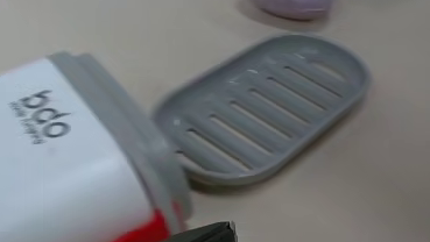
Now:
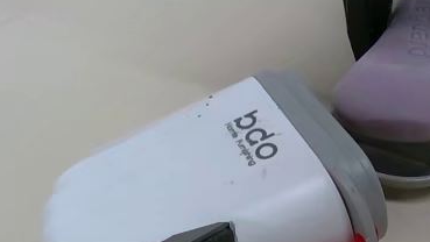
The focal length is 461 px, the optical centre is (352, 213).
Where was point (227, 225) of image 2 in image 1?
on the gripper
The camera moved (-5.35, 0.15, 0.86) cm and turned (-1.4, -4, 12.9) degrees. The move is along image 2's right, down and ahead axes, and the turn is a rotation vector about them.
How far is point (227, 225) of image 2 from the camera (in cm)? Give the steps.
In image 1: it moves with the camera, so can't triangulate
Depth by eye ≈ 10.2 cm
